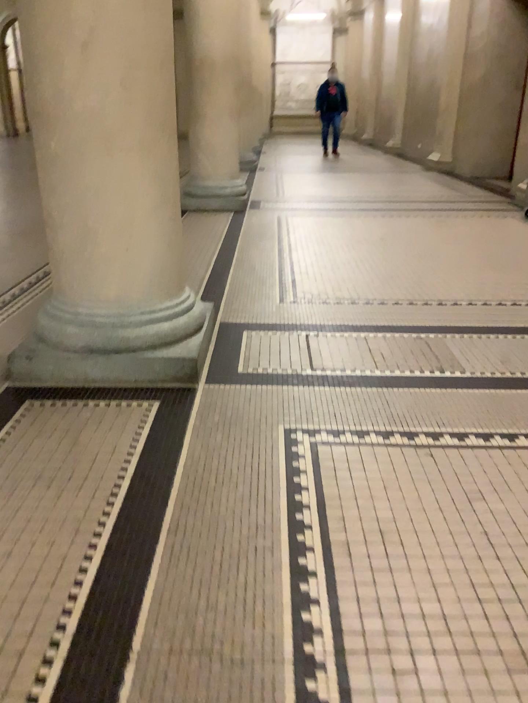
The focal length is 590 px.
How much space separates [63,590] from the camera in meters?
1.28

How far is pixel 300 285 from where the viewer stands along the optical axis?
11.6 ft

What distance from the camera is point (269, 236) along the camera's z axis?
4.67m

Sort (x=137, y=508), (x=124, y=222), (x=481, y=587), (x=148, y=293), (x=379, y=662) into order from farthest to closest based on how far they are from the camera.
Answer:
1. (x=148, y=293)
2. (x=124, y=222)
3. (x=137, y=508)
4. (x=481, y=587)
5. (x=379, y=662)

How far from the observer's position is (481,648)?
116cm

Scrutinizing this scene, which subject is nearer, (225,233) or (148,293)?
(148,293)

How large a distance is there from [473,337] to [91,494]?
1.88 metres

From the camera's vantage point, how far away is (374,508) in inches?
61.6

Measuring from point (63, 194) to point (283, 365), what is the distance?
1.06m

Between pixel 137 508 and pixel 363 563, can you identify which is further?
pixel 137 508

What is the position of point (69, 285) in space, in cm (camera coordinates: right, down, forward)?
(-75, -22, 226)

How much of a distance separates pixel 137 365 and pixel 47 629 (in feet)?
3.74

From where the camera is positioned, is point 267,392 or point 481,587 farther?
point 267,392

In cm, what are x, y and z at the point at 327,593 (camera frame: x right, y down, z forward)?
(14, 55, 128)

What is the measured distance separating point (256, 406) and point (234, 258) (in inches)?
85.9

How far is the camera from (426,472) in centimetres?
173

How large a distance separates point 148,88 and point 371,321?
5.02ft

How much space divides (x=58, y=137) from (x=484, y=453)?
176cm

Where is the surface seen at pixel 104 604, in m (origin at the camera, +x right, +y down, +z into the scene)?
(-0.34, 0.55, 1.24)

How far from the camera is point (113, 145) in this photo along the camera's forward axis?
2.03 metres

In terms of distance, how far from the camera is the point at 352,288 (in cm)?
350

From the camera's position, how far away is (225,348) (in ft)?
8.46

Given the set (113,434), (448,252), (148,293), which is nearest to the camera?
(113,434)
